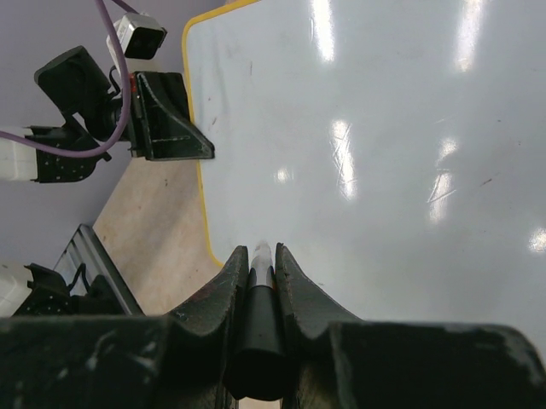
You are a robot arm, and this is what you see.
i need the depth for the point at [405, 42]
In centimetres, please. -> 21.5
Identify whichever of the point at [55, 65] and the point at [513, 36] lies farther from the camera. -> point at [55, 65]
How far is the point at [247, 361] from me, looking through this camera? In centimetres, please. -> 7.6
